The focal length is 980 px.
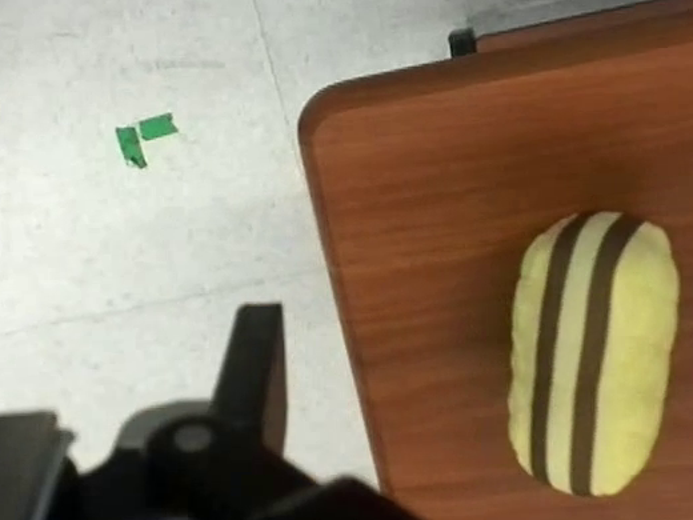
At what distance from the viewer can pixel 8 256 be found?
1214 millimetres

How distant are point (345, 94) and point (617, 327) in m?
0.121

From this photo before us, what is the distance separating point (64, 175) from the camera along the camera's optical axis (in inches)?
45.93

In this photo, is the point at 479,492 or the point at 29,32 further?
the point at 29,32

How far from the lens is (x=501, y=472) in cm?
36.6

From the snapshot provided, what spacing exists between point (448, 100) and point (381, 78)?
0.092ft

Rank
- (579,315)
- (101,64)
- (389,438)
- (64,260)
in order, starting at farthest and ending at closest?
(64,260) → (101,64) → (389,438) → (579,315)

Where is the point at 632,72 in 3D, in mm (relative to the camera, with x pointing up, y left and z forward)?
(61, -93, 312)

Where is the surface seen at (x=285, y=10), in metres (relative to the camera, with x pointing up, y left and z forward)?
(0.272, 0.065, 1.061)

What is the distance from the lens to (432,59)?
3.432 feet

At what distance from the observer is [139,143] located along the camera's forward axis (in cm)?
113.9

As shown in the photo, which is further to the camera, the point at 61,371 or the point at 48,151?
the point at 61,371

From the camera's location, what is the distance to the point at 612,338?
29.6cm

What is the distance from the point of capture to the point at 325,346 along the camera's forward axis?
3.869 ft

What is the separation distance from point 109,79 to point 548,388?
0.906m

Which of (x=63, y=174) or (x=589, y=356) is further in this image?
(x=63, y=174)

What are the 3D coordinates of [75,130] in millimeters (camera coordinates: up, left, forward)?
(152, 315, 1147)

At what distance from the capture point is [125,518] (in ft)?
0.369

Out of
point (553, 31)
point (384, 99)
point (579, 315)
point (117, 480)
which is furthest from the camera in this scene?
point (553, 31)

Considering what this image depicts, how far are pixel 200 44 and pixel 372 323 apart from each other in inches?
31.42

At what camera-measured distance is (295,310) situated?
1171 mm

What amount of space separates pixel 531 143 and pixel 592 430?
3.78 inches

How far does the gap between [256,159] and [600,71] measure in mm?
828
